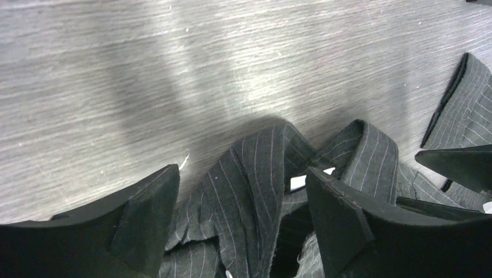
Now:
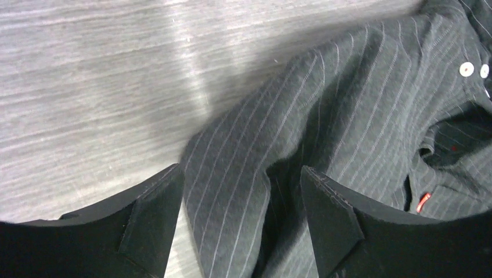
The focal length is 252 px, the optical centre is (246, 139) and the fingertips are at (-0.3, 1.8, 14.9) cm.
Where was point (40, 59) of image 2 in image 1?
[13, 51]
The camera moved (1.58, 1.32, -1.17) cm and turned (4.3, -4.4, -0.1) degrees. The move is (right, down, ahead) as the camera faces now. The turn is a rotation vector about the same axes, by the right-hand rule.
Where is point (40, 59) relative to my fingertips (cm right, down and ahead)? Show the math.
Match in image 1: (13, 51)
Lens distortion: small
With the camera's turn undone = (13, 51) rotated by (-4.3, 4.4, 0.1) degrees = (51, 76)
Parallax in y = 76 − 59 = 17 px
Pixels from centre = 76 − 139 = -63 px
Depth = (focal length × move down − pixels from centre × move ahead) / parallax = (252 × 1.32 − (-63) × (-1.17)) / 17 = (332.64 − 73.71) / 17 = 258.93 / 17 = 15.2 cm
Right of the camera ≈ -12.6 cm
Down from the camera ≈ -4.9 cm
Offset = (right, down, depth) − fingertips = (-12.6, -4.9, 15.2) − (-0.3, 1.8, 14.9) = (-12.3, -6.7, 0.3) cm
Between the fingers? no
